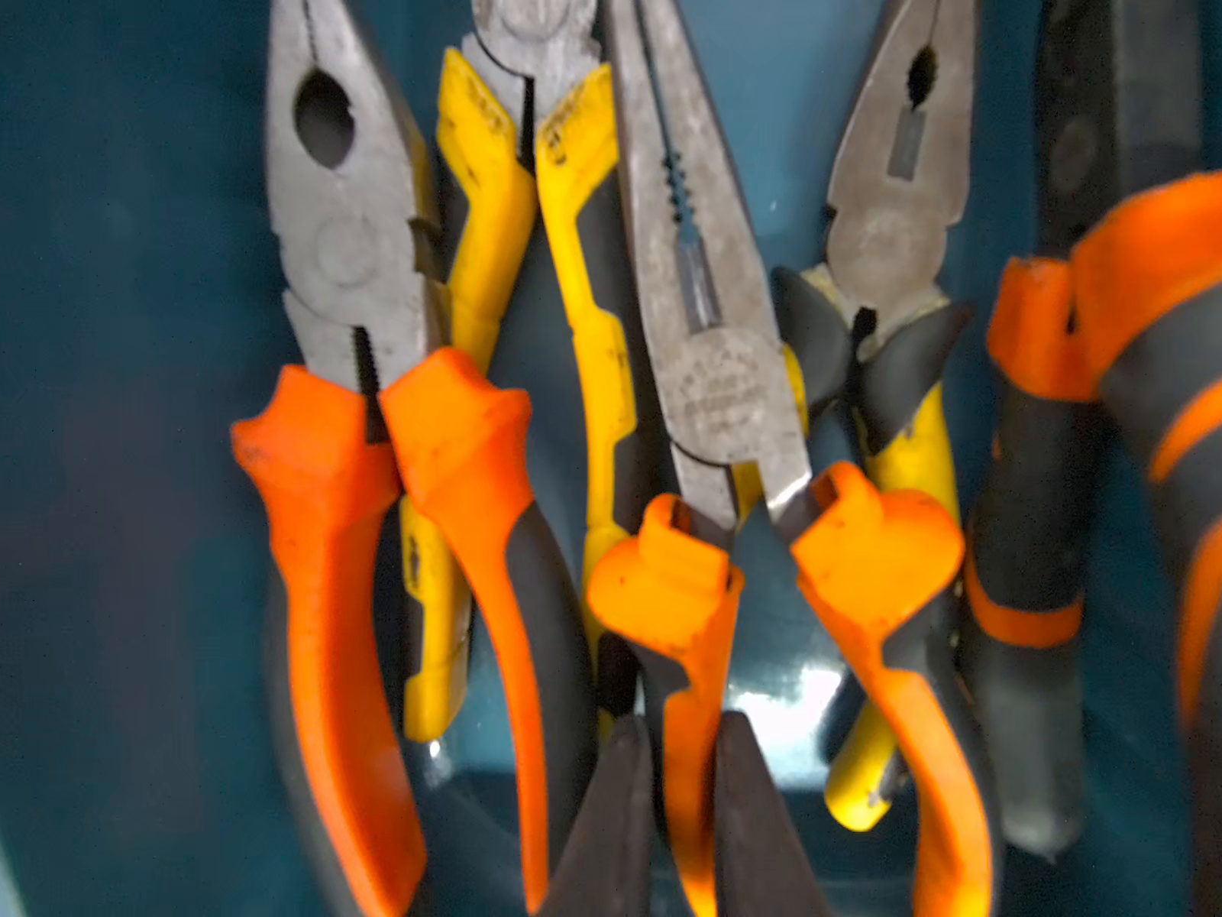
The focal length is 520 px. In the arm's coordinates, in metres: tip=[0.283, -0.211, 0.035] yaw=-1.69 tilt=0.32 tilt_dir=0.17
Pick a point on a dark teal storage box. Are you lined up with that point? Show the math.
Dark teal storage box: at (107, 329)
Spot straight below the gripper: (667, 743)
Gap right in the picture ≈ -0.076 m
Gap up in the picture ≈ 0.069 m
Picture right, in the arm's axes = (cos(yaw), sin(yaw)) = (cos(-1.69), sin(-1.69)) = (-0.119, -0.993)
Picture up, in the arm's axes = (-sin(yaw), cos(yaw)) = (0.993, -0.119)
Move = gap right · picture right + gap up · picture up = -0.076 · (-0.119, -0.993) + 0.069 · (0.993, -0.119) = (0.078, 0.067) m
Goal = tip + move = (0.283, -0.211) + (0.078, 0.067) = (0.361, -0.144) m
Distance to move = √(0.078² + 0.067²) = 0.103 m
Lined up (within 0.02 m)? 0.103 ≥ 0.02, so no
